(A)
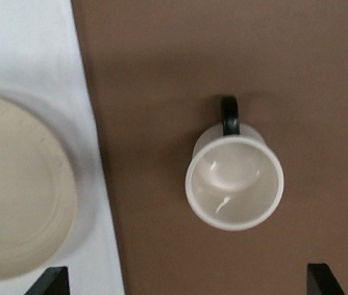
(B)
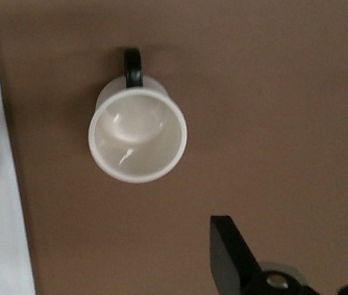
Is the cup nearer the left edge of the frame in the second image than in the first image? Yes
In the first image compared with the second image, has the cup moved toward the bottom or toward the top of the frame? Toward the bottom
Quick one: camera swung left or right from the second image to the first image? Left
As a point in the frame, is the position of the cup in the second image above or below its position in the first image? Above
